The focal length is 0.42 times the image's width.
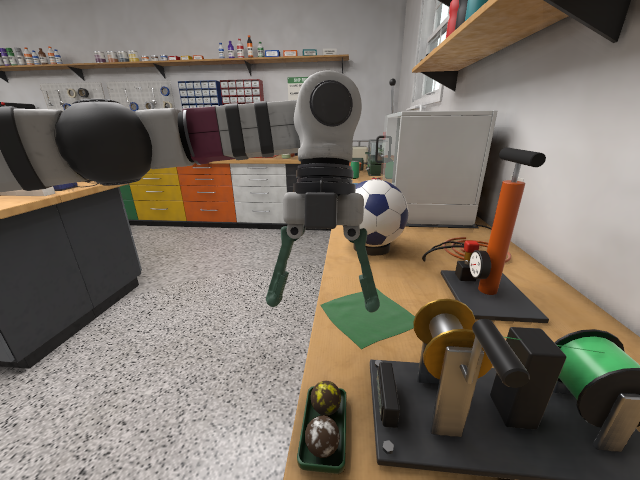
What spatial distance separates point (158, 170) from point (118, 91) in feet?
4.443

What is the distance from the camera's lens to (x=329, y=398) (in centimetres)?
38.7

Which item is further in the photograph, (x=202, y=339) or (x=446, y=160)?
(x=202, y=339)

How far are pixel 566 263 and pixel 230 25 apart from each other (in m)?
4.138

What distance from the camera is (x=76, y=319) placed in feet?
6.230

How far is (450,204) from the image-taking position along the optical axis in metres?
1.109

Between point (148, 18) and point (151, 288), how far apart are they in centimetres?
335.5

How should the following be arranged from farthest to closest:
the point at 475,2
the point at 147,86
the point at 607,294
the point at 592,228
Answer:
the point at 147,86 > the point at 475,2 > the point at 592,228 > the point at 607,294

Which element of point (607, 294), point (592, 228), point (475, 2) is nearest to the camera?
point (607, 294)

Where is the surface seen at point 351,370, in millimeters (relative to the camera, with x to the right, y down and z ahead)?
(53, 219, 481)

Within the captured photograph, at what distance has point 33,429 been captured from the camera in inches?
51.67

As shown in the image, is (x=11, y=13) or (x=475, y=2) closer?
(x=475, y=2)

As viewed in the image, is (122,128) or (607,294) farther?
(607,294)

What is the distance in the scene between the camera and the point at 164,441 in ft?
4.125

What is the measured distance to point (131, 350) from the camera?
1767mm

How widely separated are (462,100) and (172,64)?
3.627 metres

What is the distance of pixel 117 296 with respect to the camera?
2252 millimetres

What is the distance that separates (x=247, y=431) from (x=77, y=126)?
141.6cm

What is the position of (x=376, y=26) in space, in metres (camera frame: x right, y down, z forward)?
(0.649, -2.452, 3.297)

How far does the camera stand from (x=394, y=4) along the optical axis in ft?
10.514

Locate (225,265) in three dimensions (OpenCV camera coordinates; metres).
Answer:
(-0.928, 0.250, 2.819)

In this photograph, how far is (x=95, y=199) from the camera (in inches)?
79.29

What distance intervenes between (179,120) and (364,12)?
3.883 meters
